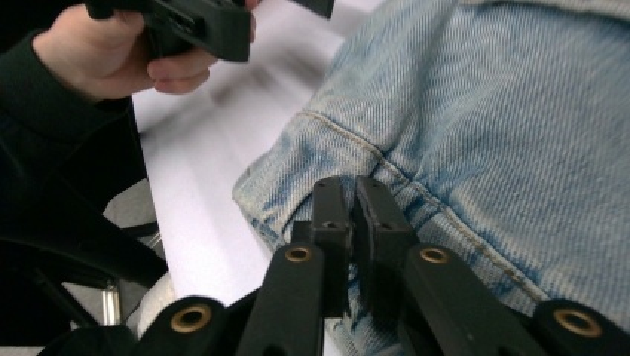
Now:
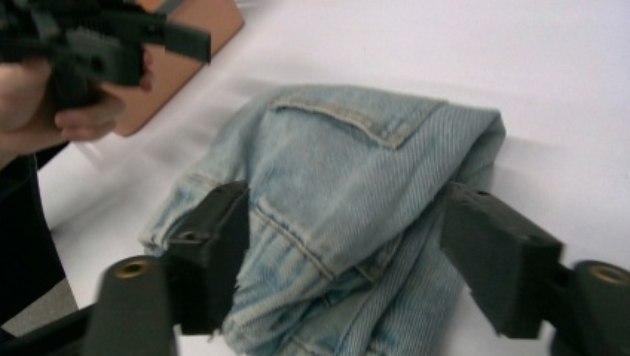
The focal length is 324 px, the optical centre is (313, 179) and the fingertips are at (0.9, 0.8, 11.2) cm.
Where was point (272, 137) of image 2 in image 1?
[469, 62]
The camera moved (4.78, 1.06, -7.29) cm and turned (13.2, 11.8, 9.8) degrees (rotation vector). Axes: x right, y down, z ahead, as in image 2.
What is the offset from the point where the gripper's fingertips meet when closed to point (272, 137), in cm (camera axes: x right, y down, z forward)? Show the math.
Match in image 1: (469, 62)
Lens distortion: small
With the camera's turn undone = (469, 62) rotated by (-13.2, -11.8, -9.8) degrees = (374, 130)
Parallax in x = 374 - 272 = 102 px
Pixels from centre = 374 - 313 = 61 px
Depth = (focal length * move right - pixels from centre * move ahead) / parallax = (324 * 4.78 - 61 * (-7.29)) / 102 = (1548.72 - (-444.69)) / 102 = 1993.41 / 102 = 19.5 cm
Right of the camera = (x - centre x) * depth / focal length = (272 - 313) * 19.5 / 324 = -2.5 cm
Down from the camera = (y - centre y) * depth / focal length = (137 - 179) * 19.5 / 324 = -2.5 cm
Offset = (right, down, depth) - fingertips = (-2.5, -2.5, 19.5) - (0.9, 0.8, 11.2) = (-3.4, -3.3, 8.3) cm
Between the fingers? no
